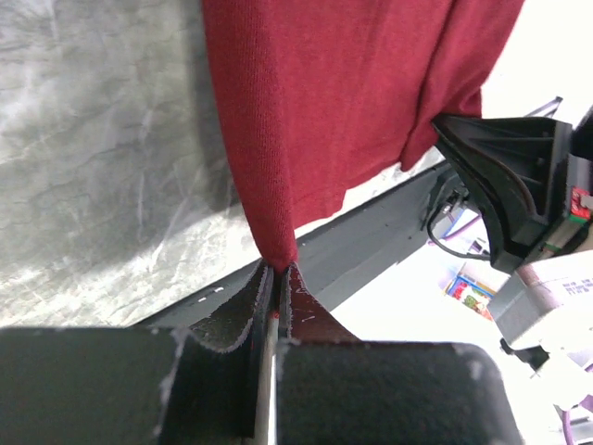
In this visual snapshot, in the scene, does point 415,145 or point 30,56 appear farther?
point 415,145

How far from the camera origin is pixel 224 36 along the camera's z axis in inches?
4.36

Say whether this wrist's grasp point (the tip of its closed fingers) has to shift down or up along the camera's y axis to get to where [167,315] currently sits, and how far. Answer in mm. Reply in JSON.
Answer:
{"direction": "down", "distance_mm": 29}

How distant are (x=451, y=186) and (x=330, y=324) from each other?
1.120 ft

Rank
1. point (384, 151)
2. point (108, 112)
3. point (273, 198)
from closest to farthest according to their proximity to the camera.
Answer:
point (108, 112), point (273, 198), point (384, 151)

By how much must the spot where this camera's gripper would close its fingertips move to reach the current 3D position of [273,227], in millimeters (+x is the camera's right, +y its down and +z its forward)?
(-2, -17, -8)

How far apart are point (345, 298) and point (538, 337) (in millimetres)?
207

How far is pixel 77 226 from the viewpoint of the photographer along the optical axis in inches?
4.92

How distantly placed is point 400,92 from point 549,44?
28.2cm

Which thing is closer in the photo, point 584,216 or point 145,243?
point 145,243

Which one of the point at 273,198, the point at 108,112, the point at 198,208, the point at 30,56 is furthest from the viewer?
the point at 198,208

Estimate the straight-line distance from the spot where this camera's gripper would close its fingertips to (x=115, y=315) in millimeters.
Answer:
79

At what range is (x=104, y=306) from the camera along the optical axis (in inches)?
6.05

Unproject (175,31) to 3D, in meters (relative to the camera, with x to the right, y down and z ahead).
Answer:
(-0.037, -0.060, 0.112)

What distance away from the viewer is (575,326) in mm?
147

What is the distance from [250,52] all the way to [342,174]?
0.365 ft

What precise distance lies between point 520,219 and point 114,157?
201 millimetres

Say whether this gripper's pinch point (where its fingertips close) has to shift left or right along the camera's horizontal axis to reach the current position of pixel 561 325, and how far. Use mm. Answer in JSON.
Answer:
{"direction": "right", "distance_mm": 116}

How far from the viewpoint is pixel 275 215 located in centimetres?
13.8

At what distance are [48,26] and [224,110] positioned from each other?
5.1 cm

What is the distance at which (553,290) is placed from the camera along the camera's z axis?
5.91 inches

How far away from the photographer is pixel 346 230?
0.276 metres

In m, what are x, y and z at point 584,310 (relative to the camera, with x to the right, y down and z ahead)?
(0.118, 0.035, 0.147)

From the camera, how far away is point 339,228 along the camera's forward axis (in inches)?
10.47

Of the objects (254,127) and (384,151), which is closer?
(254,127)

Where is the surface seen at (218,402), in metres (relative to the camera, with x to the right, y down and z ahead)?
(-0.011, 0.025, 0.051)

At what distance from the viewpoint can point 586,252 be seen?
16.2cm
